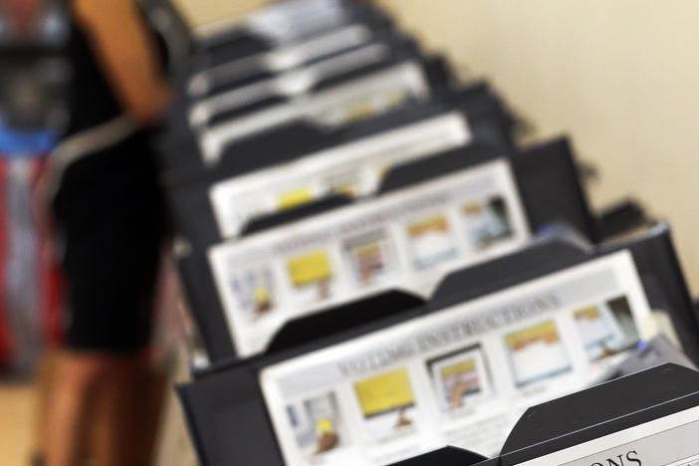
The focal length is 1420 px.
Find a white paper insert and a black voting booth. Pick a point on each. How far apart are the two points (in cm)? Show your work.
White paper insert: at (364, 249), depth ≈ 190.3 cm
Black voting booth: at (534, 190), depth ≈ 188.8 cm
Gap in the image plane ≈ 23.8 cm
Depth gap = 190.3 - 188.8 = 1.5 cm
Distance = √(gap in the image plane² + depth gap²) = √(23.8² + 1.5²) = 23.8 cm
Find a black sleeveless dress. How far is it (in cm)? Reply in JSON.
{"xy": [106, 214], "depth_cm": 335.2}
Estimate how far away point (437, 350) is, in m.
1.580
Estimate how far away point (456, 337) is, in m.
1.580
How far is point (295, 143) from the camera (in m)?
2.183
